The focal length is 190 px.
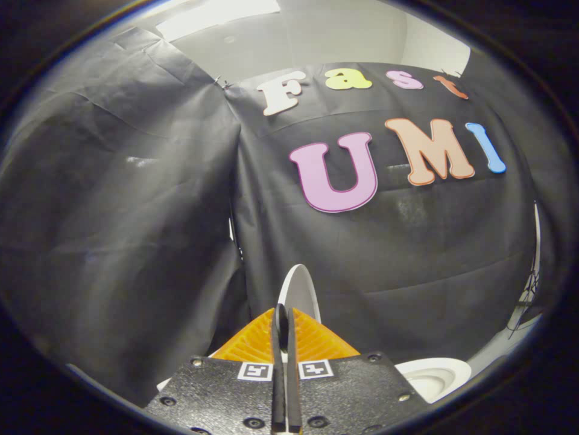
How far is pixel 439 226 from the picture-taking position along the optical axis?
48.4 centimetres

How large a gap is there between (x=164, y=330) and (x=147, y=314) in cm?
5.4

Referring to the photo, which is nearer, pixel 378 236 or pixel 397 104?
pixel 378 236

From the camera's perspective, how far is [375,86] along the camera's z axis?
28.60 inches

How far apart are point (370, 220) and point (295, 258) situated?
0.26 meters

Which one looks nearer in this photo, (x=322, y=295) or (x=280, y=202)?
(x=322, y=295)

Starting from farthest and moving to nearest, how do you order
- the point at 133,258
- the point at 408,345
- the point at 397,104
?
1. the point at 397,104
2. the point at 408,345
3. the point at 133,258

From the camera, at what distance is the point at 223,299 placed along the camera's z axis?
0.42 m

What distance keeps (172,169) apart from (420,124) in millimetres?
956

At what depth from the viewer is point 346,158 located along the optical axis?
0.65 m

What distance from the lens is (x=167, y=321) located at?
0.28m

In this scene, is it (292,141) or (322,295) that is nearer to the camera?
(322,295)

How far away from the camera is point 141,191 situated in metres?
0.35

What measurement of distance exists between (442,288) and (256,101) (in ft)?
4.32

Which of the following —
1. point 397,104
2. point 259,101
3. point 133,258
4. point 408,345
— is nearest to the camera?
point 133,258

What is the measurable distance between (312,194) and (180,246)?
0.44 metres

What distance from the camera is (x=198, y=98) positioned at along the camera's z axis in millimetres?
726

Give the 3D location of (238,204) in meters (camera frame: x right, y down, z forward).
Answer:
(-0.178, -0.053, 0.665)

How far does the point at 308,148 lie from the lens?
0.70 meters

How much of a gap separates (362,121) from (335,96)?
25.7 centimetres

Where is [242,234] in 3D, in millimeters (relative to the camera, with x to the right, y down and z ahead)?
(-151, 63, 615)

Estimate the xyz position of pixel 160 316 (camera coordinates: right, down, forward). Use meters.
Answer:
(-0.258, 0.225, 0.273)

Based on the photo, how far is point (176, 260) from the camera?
371mm
